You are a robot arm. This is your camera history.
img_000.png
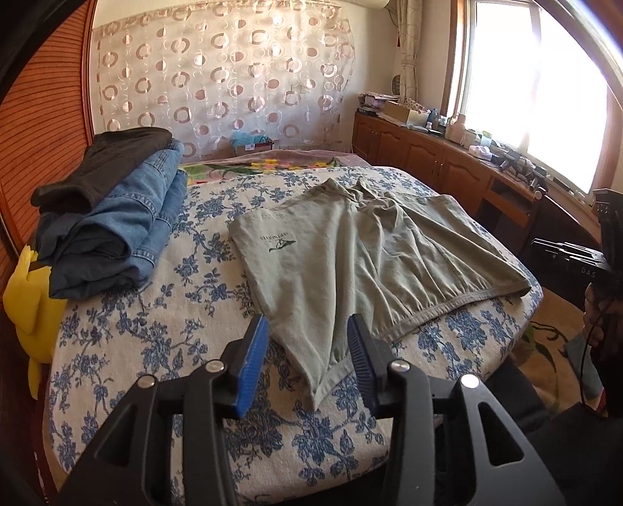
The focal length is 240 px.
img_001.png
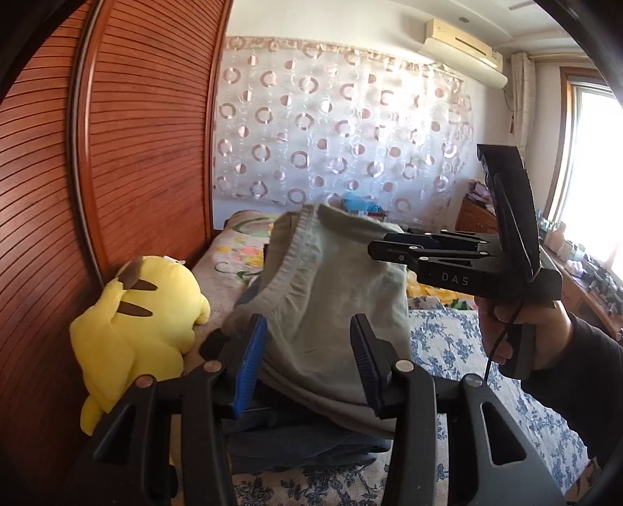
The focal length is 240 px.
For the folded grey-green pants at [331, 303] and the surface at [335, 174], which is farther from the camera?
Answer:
the surface at [335, 174]
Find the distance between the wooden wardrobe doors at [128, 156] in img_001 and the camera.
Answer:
0.447 metres
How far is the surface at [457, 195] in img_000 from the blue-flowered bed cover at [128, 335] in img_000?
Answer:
1.633 metres
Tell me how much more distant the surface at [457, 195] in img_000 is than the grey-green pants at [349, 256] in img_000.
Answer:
1.013 metres
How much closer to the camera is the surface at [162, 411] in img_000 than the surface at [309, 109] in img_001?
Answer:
1.577 metres
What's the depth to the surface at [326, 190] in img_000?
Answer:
0.387 metres
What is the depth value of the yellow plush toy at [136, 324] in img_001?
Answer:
0.372 metres
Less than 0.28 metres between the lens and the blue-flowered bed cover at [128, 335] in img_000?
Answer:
yep
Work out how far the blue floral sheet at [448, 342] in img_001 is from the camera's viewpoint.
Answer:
0.341 metres
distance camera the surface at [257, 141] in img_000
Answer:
1.817 metres
